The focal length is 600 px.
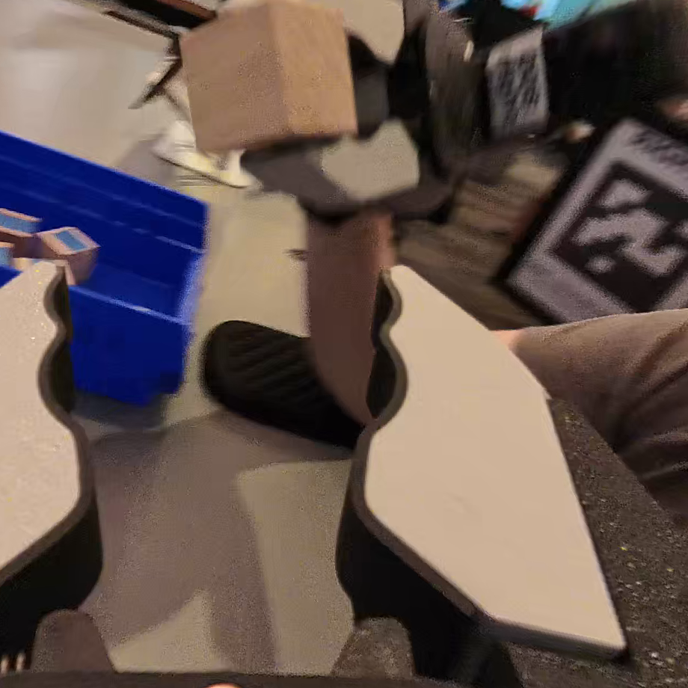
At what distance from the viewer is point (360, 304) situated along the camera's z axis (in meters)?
0.436

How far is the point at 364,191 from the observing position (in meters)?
0.231

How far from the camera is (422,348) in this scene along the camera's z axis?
10.5 cm

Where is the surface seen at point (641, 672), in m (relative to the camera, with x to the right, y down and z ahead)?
(0.027, 0.031, 0.066)

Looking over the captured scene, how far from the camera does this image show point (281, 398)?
1.749 ft

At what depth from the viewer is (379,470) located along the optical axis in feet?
0.267

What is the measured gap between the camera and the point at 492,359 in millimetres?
105

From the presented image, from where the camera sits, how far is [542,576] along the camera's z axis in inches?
2.87

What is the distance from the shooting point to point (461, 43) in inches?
10.93

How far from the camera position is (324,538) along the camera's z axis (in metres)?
0.463

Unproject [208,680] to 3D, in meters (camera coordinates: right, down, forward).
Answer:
(-0.012, 0.029, 0.053)

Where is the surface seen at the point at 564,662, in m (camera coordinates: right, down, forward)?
(0.020, 0.030, 0.066)
